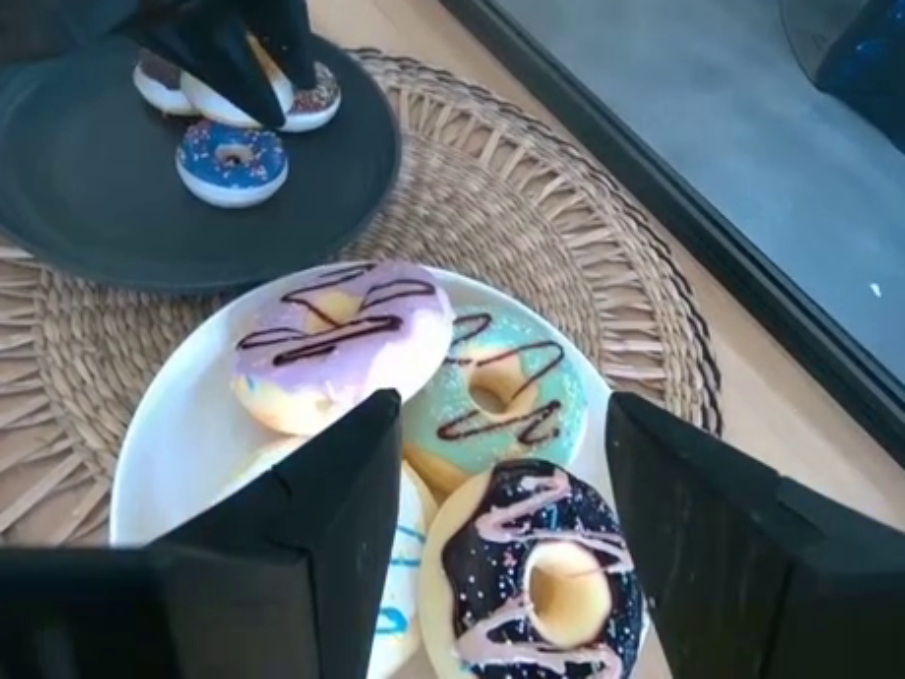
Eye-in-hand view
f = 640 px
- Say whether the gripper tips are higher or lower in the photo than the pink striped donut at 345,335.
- lower
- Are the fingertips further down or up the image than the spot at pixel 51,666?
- up
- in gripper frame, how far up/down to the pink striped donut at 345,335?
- down 2.2 cm
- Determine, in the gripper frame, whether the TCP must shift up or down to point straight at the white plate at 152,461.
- down
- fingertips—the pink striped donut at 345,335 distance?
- 11.2 cm
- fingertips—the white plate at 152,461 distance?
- 15.2 cm
